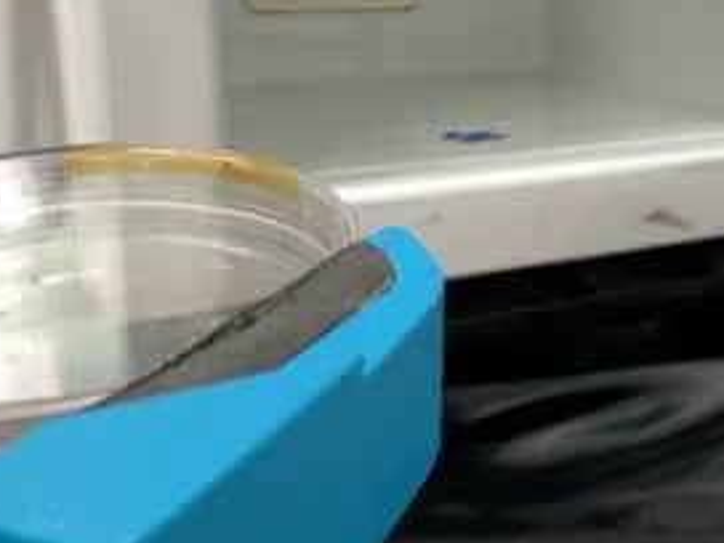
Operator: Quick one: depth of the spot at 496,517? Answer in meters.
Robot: ~0.425 m
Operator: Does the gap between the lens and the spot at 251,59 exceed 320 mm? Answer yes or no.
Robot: Yes
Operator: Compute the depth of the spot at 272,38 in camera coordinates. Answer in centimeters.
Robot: ~67.3 cm
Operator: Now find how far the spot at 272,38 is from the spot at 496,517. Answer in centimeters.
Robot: ~34.2 cm
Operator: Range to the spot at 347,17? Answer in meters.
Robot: ~0.683 m
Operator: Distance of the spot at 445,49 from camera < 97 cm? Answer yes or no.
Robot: Yes
